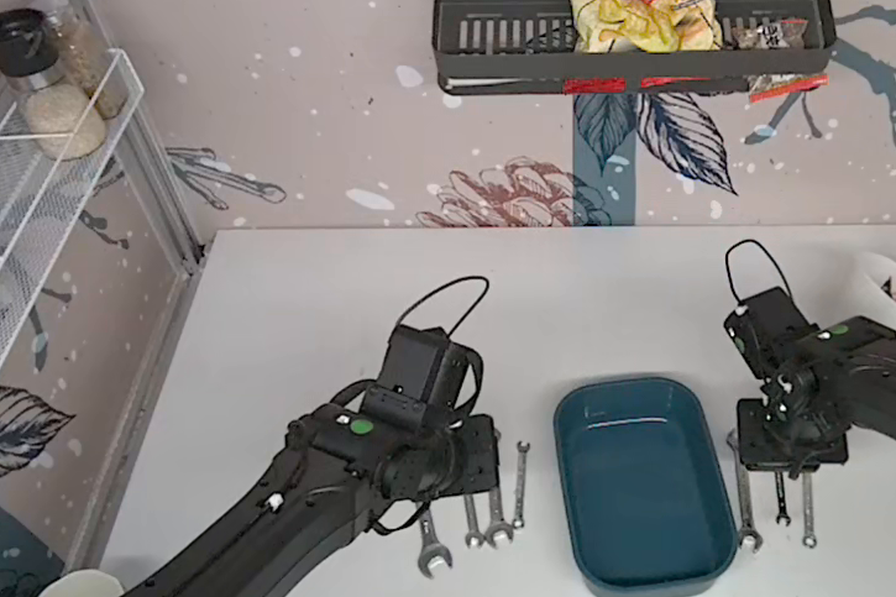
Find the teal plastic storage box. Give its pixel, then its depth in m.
(642, 467), 1.003 m
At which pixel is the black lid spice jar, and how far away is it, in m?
(66, 124), 0.845 m
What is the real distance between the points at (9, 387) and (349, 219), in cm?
47.7
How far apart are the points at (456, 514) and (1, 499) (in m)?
0.45
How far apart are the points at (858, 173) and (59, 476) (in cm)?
105.2
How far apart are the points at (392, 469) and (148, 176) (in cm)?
74.7
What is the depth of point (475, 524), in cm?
96.6
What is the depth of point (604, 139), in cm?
118.1
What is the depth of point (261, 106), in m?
1.12
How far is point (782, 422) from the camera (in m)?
0.80
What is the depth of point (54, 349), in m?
0.99
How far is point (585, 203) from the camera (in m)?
1.25
